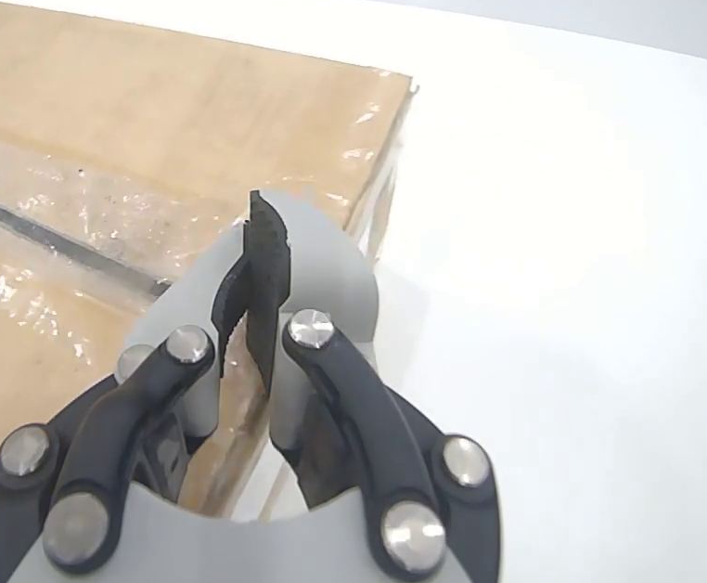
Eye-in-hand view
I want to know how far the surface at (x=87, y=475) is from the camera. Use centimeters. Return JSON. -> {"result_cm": 6.1}
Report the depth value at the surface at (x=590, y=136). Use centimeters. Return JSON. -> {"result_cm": 37.2}
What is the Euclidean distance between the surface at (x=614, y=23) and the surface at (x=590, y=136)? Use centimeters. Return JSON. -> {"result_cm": 130.2}
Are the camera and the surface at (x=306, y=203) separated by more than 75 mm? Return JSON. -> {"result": true}
